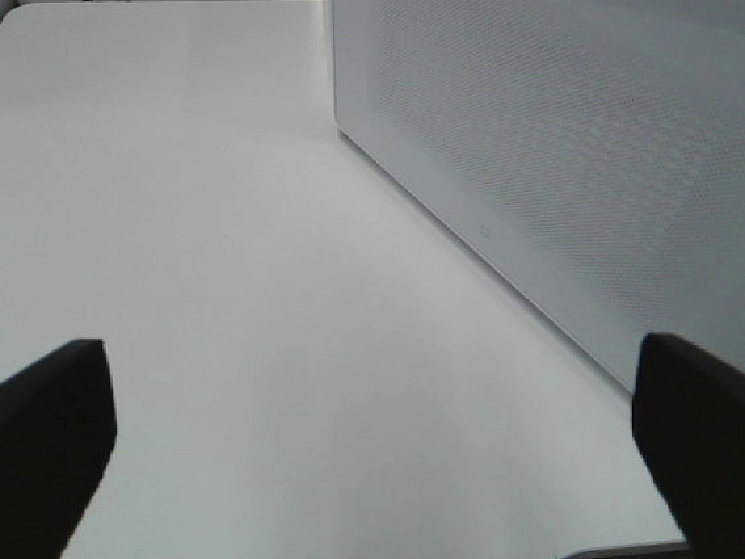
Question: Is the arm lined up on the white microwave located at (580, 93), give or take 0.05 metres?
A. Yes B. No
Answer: B

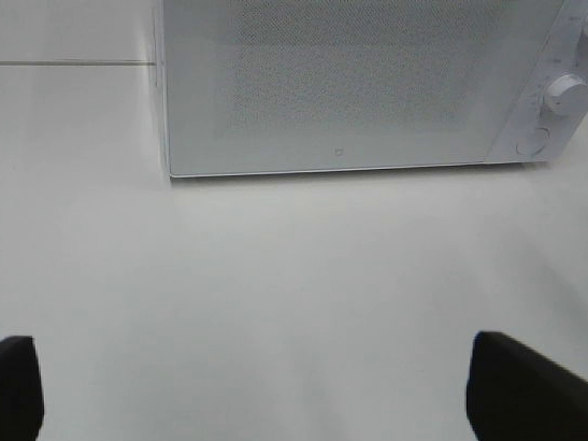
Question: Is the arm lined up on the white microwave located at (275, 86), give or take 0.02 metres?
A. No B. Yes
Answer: A

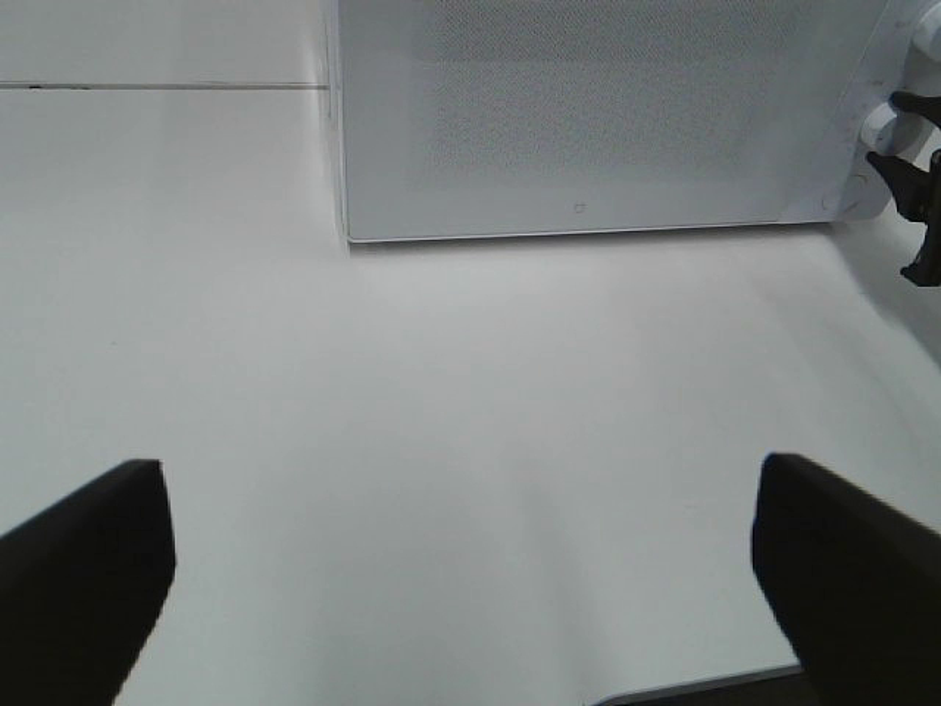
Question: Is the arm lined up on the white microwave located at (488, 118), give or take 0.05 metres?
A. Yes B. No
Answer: A

